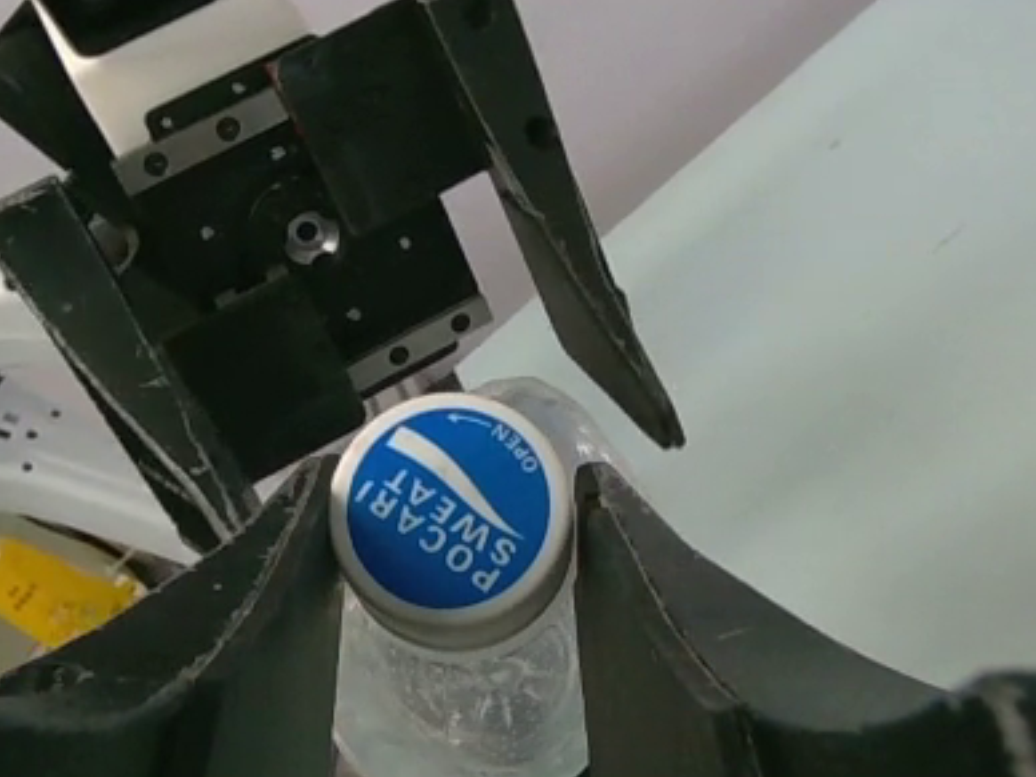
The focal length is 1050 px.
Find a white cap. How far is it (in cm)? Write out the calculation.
Location: (449, 513)
Opposite edges: (451, 393), (451, 647)
Size in pixels = 647 - 393 = 254 px
Physical size ≈ 3.0 cm
Depth = focal length · physical size / size in pixels = 1050 · 3.0 / 254 = 12.4 cm
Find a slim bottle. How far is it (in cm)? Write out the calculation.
Location: (41, 594)
Opposite edges: (13, 626), (39, 547)
Size in pixels = √((39 - 13)² + (626 - 547)²) = 83 px
Physical size ≈ 6.1 cm
Depth = focal length · physical size / size in pixels = 1050 · 6.1 / 83 = 77.2 cm
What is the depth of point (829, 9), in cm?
85.9
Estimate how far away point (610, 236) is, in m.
0.840
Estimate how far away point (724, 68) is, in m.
0.861
